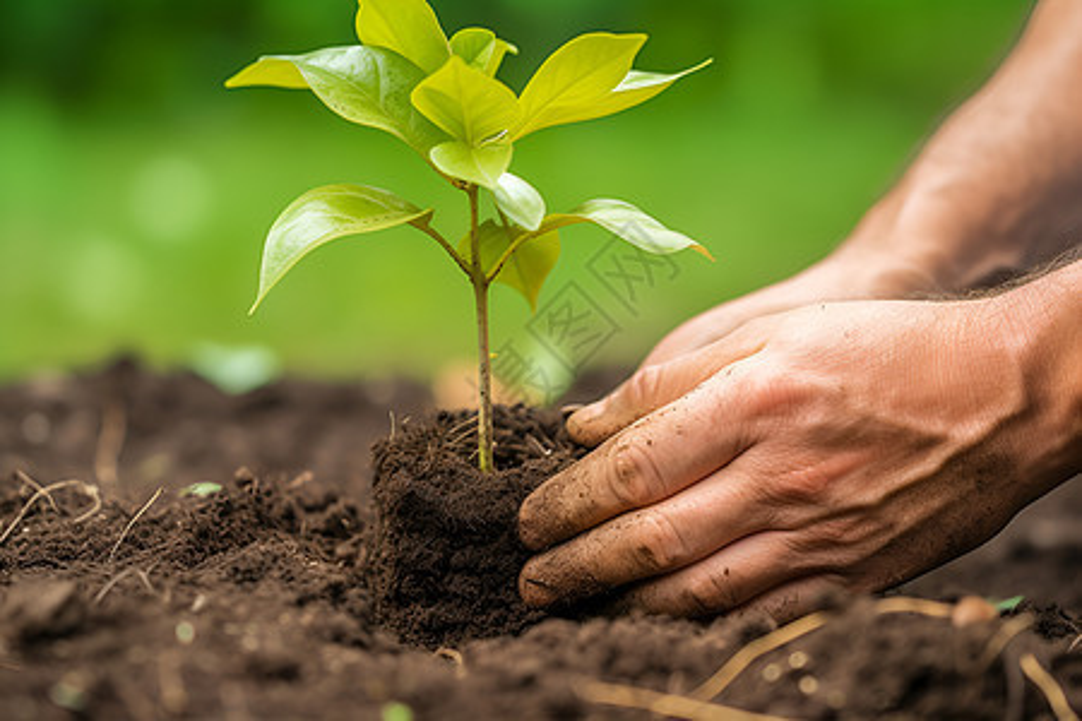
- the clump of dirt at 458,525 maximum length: 8cm.
